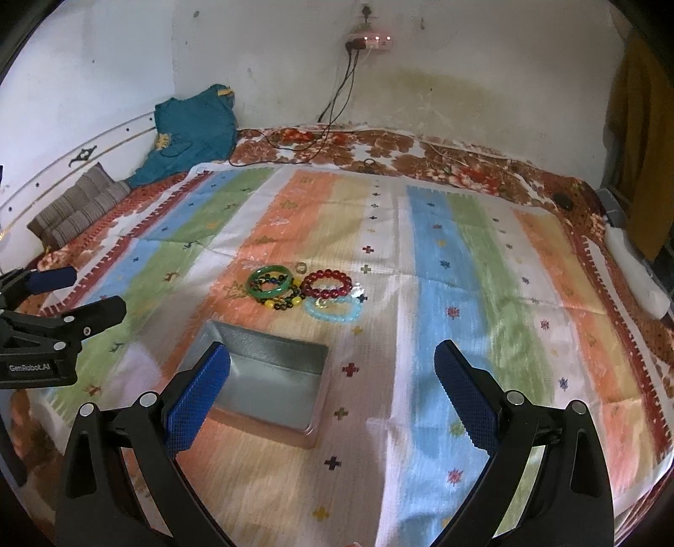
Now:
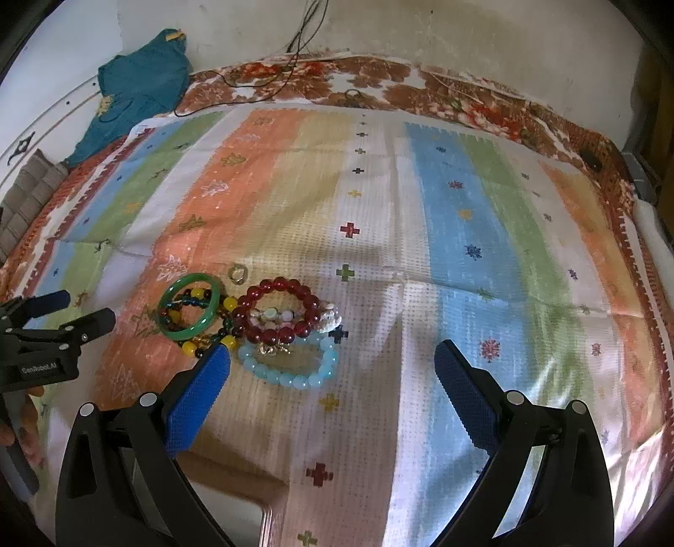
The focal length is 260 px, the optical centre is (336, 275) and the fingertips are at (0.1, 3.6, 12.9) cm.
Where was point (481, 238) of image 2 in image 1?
[451, 256]
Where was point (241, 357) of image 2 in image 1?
[304, 307]
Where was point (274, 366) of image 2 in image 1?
[325, 312]
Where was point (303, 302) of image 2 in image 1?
[342, 281]
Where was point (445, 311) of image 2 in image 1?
[423, 289]
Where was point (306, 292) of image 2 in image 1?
[344, 276]
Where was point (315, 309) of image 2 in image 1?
[349, 285]
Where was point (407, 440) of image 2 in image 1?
[402, 350]
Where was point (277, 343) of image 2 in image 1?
[328, 299]
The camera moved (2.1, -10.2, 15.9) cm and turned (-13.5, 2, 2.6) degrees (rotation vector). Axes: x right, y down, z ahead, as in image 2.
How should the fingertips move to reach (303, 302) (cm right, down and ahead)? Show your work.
Same point in image 1: (342, 281)
Lens distortion: small
Without the rotation = (342, 281) rotated by (13.5, -2, -2.6) degrees = (332, 219)
Parallax in y = 219 - 302 = -83 px
Pixels from centre = 219 - 275 = -56 px
Depth = (focal length * move down - pixels from centre * move ahead) / parallax = (260 * (-10.2) - (-56) * 15.9) / (-83) = (-2652 - (-890.4)) / (-83) = -1761.6 / (-83) = 21.2 cm
Right of the camera = (x - centre x) * depth / focal length = (303 - 336) * 21.2 / 260 = -2.7 cm
Down from the camera = (y - centre y) * depth / focal length = (302 - 275) * 21.2 / 260 = 2.2 cm
From the fingertips = (right, down, depth) - fingertips = (-2.7, 2.2, 21.2) - (0.1, 3.6, 12.9) = (-2.8, -1.4, 8.3) cm
If I closed now, would that point be between the fingertips? no
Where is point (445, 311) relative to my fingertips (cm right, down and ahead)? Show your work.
Same point in image 1: (423, 289)
Lens distortion: small
Without the rotation = (423, 289) rotated by (13.5, -2, -2.6) degrees = (414, 224)
Parallax in y = 224 - 311 = -87 px
Pixels from centre = 224 - 275 = -51 px
Depth = (focal length * move down - pixels from centre * move ahead) / parallax = (260 * (-10.2) - (-51) * 15.9) / (-87) = (-2652 - (-810.9)) / (-87) = -1841.1 / (-87) = 21.2 cm
Right of the camera: about 9.5 cm
Down from the camera: about 3.2 cm
From the fingertips = (right, down, depth) - fingertips = (9.5, 3.2, 21.2) - (0.1, 3.6, 12.9) = (9.4, -0.4, 8.3) cm
If I closed now, would that point be between the fingertips? no
